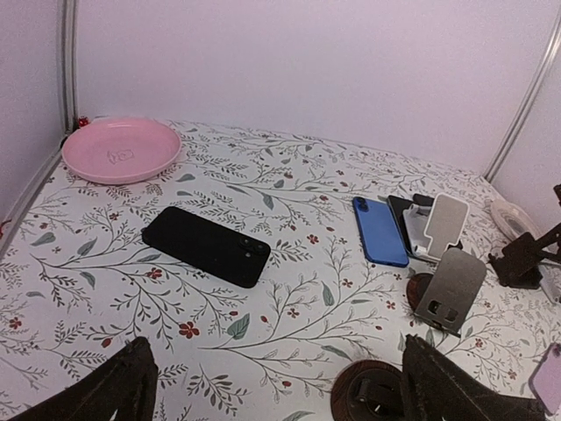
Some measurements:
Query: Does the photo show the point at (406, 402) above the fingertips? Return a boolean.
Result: False.
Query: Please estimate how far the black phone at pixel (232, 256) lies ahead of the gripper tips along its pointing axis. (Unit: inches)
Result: 8.5 inches.
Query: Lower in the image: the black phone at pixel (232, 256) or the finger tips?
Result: The finger tips.
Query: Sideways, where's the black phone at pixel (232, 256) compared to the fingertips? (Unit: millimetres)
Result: Left: 52 millimetres.
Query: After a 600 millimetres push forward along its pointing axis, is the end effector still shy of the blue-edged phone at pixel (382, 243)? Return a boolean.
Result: False
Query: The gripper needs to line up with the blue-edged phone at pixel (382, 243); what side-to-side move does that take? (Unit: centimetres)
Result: Right: 15.2 centimetres.
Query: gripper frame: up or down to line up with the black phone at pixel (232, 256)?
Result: Down.
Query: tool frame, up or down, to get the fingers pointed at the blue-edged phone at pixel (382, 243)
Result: Down.
